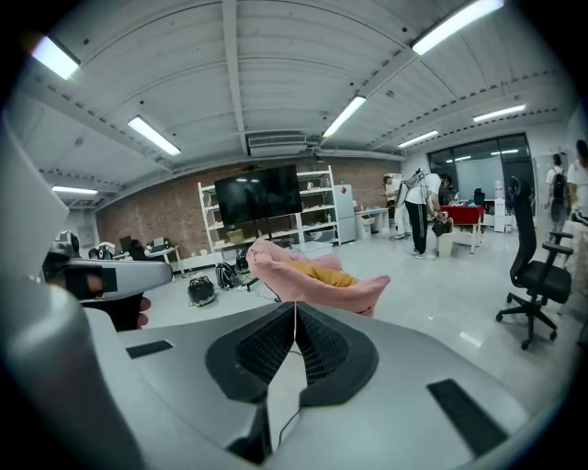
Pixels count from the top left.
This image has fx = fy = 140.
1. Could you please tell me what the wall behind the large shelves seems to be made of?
Reddish-brown brick
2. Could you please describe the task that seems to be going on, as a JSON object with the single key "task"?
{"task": "handling a soft pink and yellow fabric item with the gripper"}
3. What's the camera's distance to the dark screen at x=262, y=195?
1.91 m
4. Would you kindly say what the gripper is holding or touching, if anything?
Apparently a soft pink fabric item
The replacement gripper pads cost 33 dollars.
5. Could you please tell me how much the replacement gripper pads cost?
33 dollars
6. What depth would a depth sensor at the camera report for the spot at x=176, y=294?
1.94 m
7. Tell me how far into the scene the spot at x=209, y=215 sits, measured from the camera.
3.07 m
